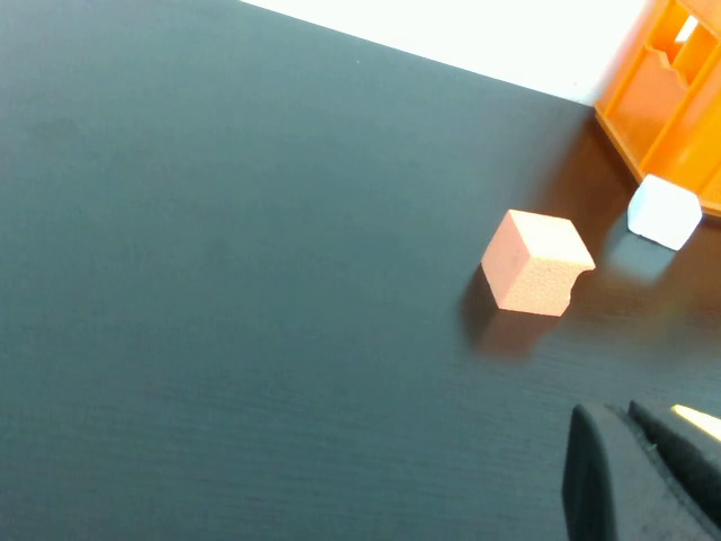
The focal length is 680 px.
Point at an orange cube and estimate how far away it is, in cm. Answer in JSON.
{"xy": [534, 259], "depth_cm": 33.3}
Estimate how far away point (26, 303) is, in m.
0.268
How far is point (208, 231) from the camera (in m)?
0.333
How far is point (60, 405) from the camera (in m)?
0.239
